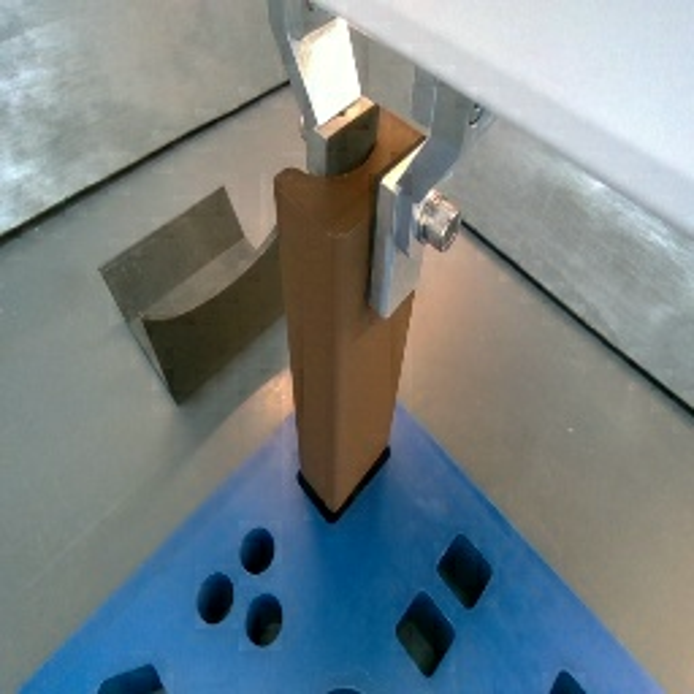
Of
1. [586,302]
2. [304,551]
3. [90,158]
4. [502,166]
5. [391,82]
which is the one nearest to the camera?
[304,551]

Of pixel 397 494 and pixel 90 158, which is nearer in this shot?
pixel 397 494

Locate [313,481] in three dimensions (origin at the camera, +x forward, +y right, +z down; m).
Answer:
(0.231, -0.014, 0.054)

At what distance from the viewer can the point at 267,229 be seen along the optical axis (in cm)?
41.5

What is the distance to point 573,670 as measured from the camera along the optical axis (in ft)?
0.653

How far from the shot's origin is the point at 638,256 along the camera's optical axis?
339 mm

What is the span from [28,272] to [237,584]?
0.320m

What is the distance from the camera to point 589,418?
1.052ft

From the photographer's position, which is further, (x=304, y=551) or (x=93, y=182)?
(x=93, y=182)

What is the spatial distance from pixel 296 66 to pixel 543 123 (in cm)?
7.5

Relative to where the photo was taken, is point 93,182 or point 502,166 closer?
point 502,166

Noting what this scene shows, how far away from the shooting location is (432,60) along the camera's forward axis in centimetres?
8.0

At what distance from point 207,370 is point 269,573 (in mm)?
147

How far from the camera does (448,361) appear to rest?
0.343 meters

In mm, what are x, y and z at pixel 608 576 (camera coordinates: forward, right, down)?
(268, 172, 108)

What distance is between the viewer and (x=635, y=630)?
254 mm

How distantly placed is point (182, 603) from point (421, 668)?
0.430ft

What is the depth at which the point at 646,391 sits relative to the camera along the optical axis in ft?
1.091

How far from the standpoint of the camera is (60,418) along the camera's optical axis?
0.315 m

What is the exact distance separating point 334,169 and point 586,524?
259 mm

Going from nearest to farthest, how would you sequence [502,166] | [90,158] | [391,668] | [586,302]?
1. [391,668]
2. [586,302]
3. [502,166]
4. [90,158]

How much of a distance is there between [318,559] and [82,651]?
0.116 m

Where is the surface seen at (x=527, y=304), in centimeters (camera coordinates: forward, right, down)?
(37.3, 16.6, -3.0)
